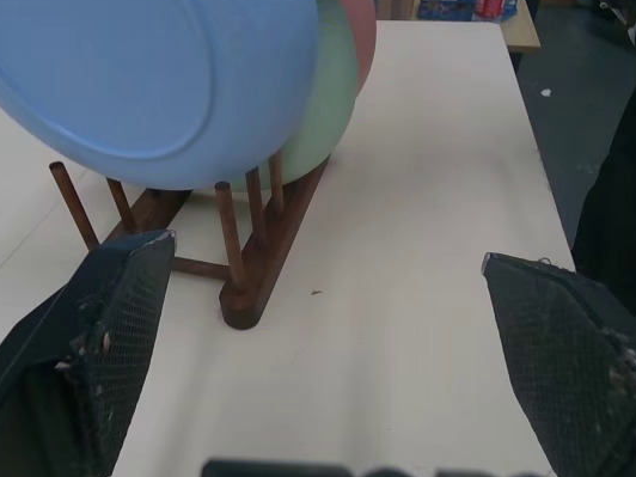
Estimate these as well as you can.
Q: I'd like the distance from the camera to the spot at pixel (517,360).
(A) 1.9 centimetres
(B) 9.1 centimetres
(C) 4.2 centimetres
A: (B) 9.1 centimetres
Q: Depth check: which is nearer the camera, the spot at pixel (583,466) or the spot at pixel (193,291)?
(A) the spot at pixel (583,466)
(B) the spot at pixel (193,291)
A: (A) the spot at pixel (583,466)
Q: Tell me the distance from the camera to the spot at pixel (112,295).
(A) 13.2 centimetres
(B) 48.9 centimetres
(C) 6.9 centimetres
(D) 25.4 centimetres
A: (C) 6.9 centimetres
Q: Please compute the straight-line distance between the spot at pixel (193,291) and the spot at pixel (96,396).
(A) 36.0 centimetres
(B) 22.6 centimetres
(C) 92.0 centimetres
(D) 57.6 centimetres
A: (B) 22.6 centimetres
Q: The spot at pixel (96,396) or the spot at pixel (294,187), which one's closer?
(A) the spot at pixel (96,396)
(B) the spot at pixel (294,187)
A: (A) the spot at pixel (96,396)
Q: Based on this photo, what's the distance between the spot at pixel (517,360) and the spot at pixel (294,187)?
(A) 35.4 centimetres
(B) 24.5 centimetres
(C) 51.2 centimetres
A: (B) 24.5 centimetres
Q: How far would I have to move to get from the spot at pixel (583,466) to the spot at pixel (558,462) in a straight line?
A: 0.6 centimetres
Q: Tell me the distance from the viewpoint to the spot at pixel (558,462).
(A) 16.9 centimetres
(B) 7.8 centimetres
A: (B) 7.8 centimetres
